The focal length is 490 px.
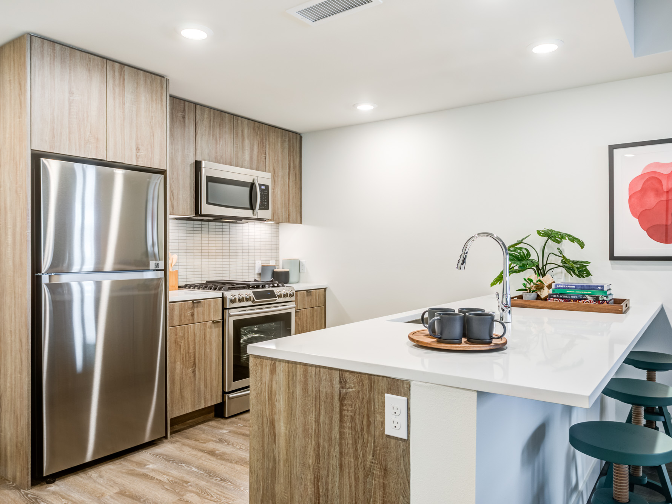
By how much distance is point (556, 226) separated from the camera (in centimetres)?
335

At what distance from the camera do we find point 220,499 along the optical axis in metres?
2.34

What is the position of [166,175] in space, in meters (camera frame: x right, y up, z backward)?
(-1.06, 0.48, -3.07)

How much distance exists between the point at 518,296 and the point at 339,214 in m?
1.91

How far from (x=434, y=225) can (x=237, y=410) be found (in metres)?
2.07

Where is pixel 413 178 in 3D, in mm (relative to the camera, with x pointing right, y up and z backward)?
(641, 601, -3984)

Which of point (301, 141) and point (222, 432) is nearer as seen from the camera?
point (222, 432)

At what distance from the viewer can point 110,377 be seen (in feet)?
9.02

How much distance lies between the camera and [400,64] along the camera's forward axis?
113 inches

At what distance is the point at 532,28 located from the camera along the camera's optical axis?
7.89 feet

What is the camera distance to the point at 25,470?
247cm

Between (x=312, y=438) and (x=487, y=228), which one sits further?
(x=487, y=228)

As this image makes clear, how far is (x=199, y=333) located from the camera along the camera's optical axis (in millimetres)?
3342

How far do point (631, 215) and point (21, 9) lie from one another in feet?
11.5

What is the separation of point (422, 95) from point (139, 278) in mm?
2254

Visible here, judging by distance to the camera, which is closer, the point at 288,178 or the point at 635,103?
the point at 635,103

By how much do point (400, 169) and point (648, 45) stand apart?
1.87 m

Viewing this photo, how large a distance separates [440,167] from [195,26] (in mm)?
2143

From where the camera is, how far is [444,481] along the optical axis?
48.0 inches

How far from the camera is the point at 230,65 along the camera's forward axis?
2.90m

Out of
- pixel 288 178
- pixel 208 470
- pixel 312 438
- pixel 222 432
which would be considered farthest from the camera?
pixel 288 178

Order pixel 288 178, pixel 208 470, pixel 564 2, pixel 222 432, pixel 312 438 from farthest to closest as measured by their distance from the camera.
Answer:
pixel 288 178 > pixel 222 432 > pixel 208 470 > pixel 564 2 > pixel 312 438

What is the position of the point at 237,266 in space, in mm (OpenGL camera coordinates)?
(-880, -132, -4379)
